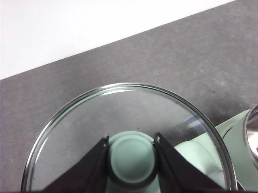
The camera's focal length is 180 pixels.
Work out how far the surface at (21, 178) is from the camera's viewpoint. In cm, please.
That's 35.4 centimetres.

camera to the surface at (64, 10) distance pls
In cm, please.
It's roughly 41.0 centimetres from the lens.

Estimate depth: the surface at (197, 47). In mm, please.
Somewhere near 560 millimetres.

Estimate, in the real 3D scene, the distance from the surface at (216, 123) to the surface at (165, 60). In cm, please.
~22.4 centimetres

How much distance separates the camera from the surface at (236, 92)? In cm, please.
The depth is 47.4 centimetres.

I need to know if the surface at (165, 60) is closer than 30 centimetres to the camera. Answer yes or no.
no

